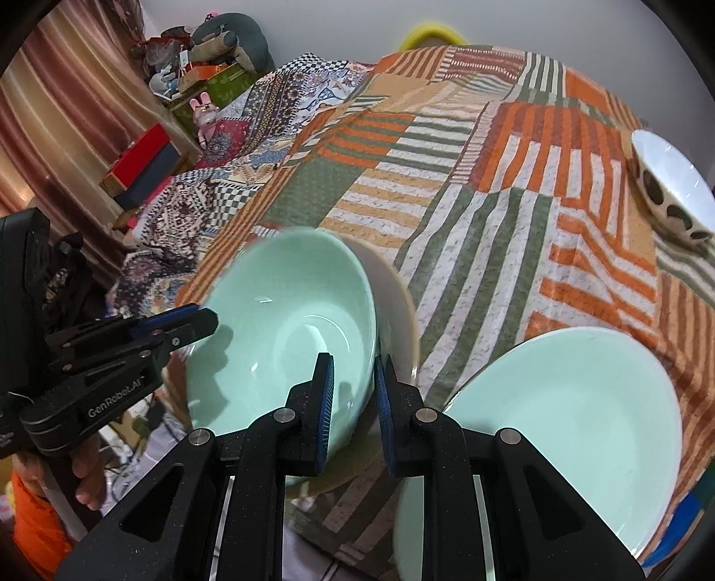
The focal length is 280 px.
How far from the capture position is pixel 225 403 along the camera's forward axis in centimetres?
15.7

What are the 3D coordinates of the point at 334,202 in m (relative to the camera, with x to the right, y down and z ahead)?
(-0.014, -0.088, 0.247)

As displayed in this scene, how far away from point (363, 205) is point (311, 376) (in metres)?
0.151

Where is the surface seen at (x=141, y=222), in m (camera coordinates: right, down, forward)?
(-0.553, -0.199, 0.560)

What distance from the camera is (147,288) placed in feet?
1.471

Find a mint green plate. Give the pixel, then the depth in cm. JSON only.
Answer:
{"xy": [559, 425], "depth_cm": 10.5}

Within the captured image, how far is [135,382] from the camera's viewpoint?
0.089 m

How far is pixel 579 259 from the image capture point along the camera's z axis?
12.9 cm

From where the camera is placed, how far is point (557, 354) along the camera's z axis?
4.50 inches

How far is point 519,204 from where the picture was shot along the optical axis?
0.164 metres

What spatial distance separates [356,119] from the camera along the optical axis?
302mm

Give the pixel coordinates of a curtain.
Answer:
(67, 112)

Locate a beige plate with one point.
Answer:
(398, 309)

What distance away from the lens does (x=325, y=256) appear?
143 mm

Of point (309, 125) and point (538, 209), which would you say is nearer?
point (538, 209)

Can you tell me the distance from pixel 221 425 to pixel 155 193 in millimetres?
786

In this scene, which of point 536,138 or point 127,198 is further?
point 127,198

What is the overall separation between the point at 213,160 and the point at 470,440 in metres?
0.896

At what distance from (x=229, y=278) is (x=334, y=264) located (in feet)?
0.257

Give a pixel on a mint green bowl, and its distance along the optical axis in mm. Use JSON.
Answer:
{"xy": [286, 331], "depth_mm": 174}

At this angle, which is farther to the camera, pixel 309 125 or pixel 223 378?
pixel 309 125
